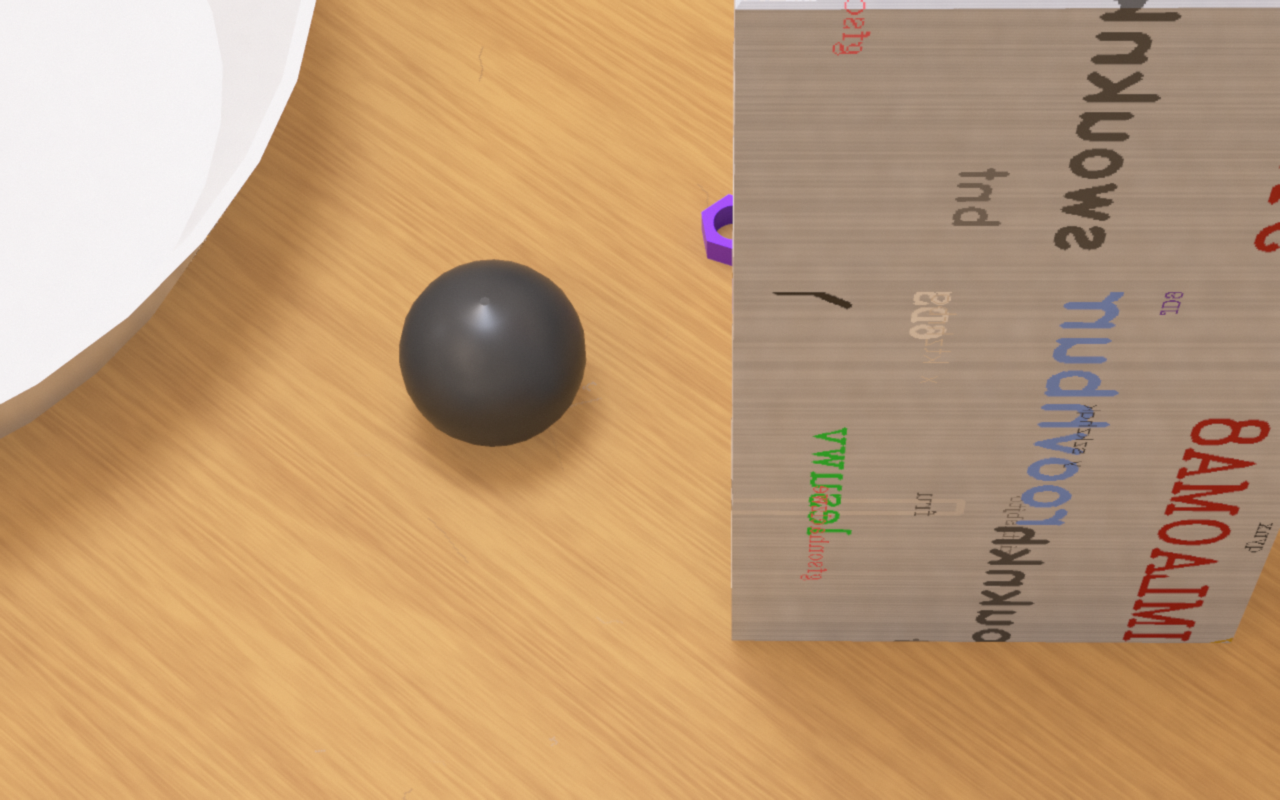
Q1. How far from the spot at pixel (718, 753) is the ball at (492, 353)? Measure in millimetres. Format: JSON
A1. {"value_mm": 86}

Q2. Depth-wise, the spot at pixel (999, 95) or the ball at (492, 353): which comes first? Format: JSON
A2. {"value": "spot at pixel (999, 95)"}

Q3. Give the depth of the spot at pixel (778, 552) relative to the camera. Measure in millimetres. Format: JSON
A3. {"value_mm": 424}

